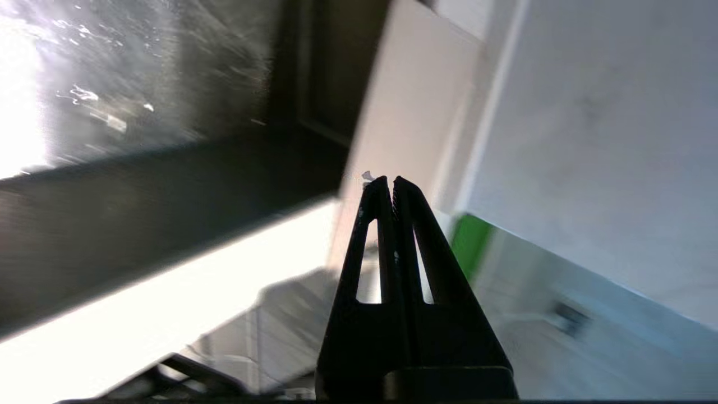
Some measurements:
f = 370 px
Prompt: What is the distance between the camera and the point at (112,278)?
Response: Roughly 30.4cm.

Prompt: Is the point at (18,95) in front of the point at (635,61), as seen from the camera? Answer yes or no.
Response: Yes

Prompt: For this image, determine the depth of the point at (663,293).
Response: Close to 50.5cm.

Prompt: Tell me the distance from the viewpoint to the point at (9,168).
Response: That's 36.6cm.

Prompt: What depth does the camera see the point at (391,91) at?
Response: The point at (391,91) sits about 42.2cm away.

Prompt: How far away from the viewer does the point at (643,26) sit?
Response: About 46.1cm.

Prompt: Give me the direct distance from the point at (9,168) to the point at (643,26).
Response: ~75.0cm

